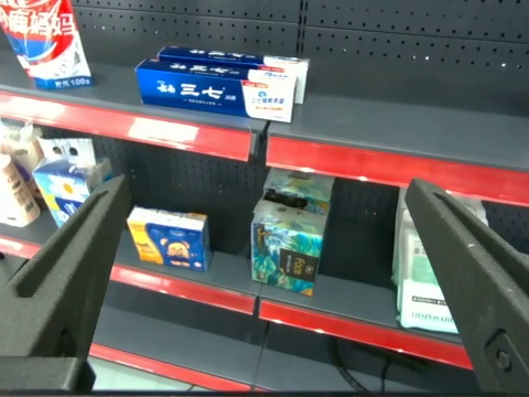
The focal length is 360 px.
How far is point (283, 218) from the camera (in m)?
0.66
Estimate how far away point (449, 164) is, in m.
0.45
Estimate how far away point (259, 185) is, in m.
0.94
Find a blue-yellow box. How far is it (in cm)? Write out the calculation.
Location: (170, 239)
Edge pixels: (132, 234), (208, 243)
Apparent size = √((208 − 132)² + (243 − 234)²) = 77 px
Physical size ≈ 16.2 cm
Distance from the camera = focal length × physical size ÷ apparent size = 360 × 16.2 ÷ 77 = 75.7 cm
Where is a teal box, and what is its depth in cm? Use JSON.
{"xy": [290, 238], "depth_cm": 65.9}
